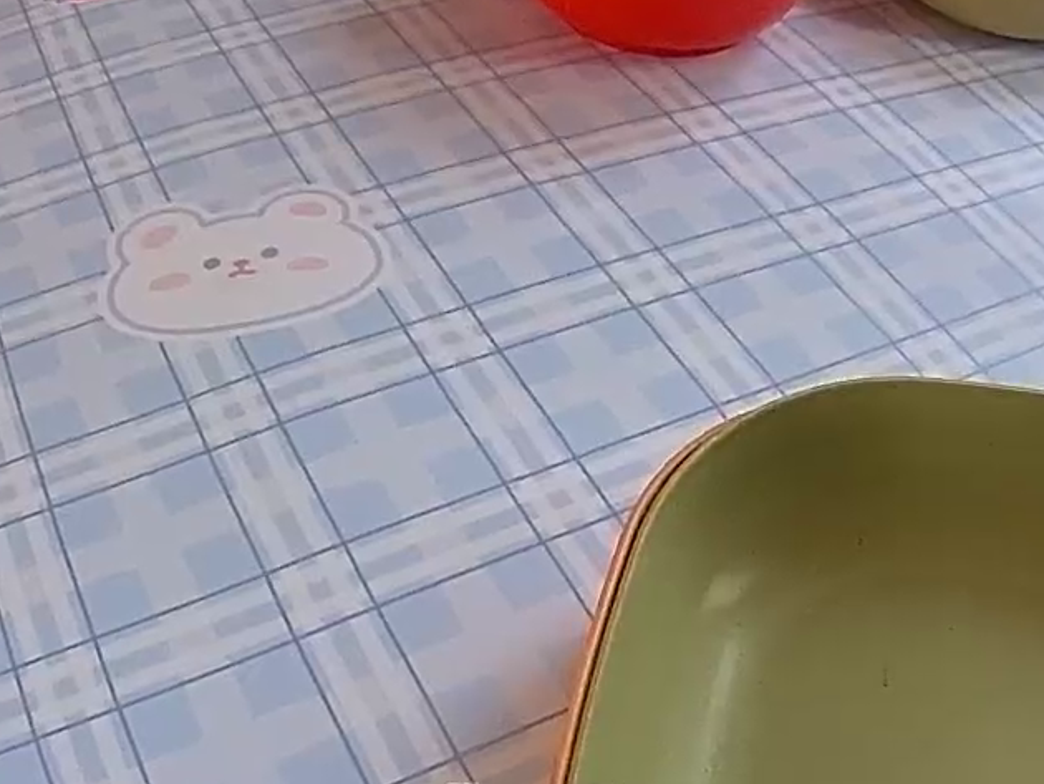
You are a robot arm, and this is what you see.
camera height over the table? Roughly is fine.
0.19 meters
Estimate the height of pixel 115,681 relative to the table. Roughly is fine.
0.00 meters
